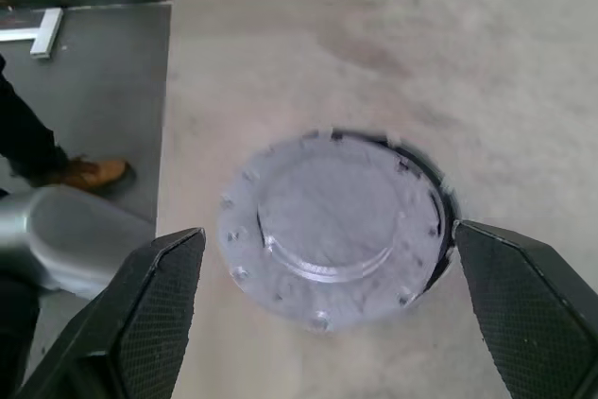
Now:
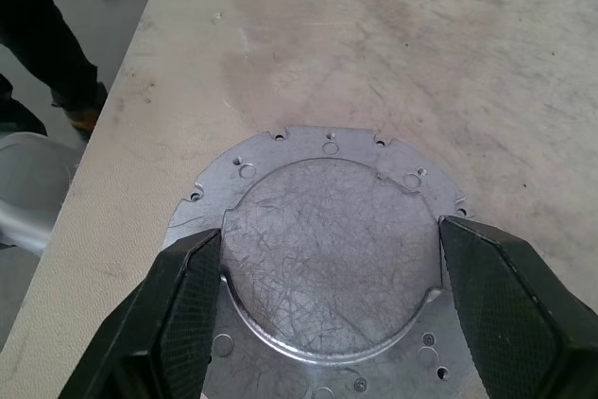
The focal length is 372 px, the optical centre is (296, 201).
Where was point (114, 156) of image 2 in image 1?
[190, 178]
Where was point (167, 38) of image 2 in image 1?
[198, 82]
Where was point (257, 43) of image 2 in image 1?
[273, 76]
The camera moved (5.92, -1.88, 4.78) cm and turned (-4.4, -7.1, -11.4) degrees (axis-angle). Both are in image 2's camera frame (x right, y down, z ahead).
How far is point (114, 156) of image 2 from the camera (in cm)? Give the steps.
Same point in image 1: (190, 178)
Lens distortion: small
Without the rotation = (190, 178) rotated by (4.4, 7.1, 11.4) degrees = (247, 135)
Disparity in x = 247 − 114 = 133 px
Pixels from centre = 247 − 296 = -49 px
Depth = (focal length × move right − pixels from centre × move ahead) / disparity = (372 × 5.92 − (-49) × 4.78) / 133 = (2202.24 − (-234.22)) / 133 = 2436.46 / 133 = 18.3 cm
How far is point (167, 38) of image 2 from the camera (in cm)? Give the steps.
Same point in image 1: (198, 82)
Lens distortion: small
Without the rotation = (198, 82) rotated by (4.4, 7.1, 11.4) degrees = (272, 40)
Disparity in x = 272 − 167 = 105 px
Pixels from centre = 272 − 296 = -24 px
Depth = (focal length × move right − pixels from centre × move ahead) / disparity = (372 × 5.92 − (-24) × 4.78) / 105 = (2202.24 − (-114.72)) / 105 = 2316.96 / 105 = 22.1 cm
